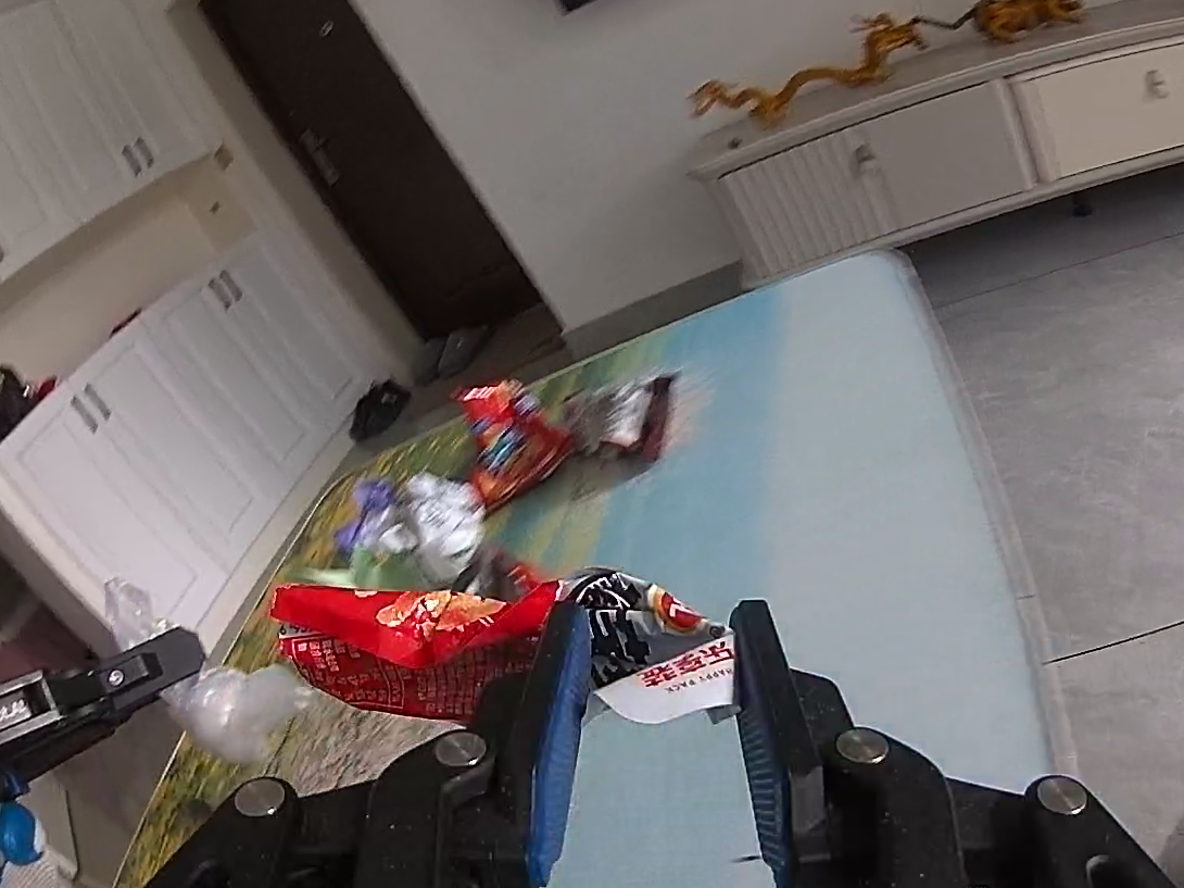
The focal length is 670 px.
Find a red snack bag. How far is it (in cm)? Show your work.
Pixel: (519, 448)
Opposite edges: (477, 387), (535, 483)
Apparent span = √((535 - 477)² + (483 - 387)²) = 112 px
Physical span ≈ 7.1 cm
Distance from the camera = focal length × physical span / apparent span = 670 × 7.1 / 112 = 42.5 cm
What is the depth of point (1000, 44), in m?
1.005
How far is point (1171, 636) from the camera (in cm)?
53.0
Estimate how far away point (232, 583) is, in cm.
184.5
